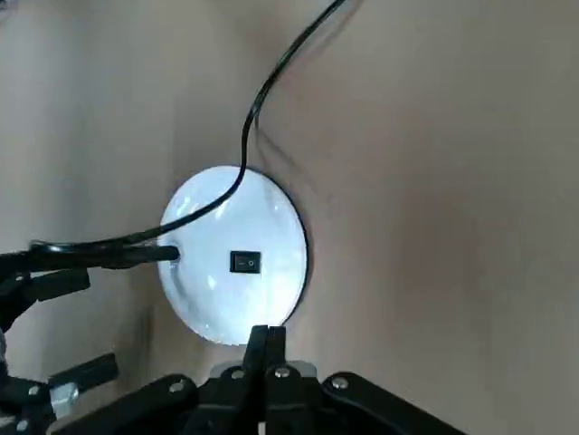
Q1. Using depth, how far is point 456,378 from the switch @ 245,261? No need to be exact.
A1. about 156 millimetres

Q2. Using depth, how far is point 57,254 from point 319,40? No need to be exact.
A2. about 226 millimetres

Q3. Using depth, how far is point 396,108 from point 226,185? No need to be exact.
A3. about 134 millimetres

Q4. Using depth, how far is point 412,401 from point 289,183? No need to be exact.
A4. about 165 millimetres

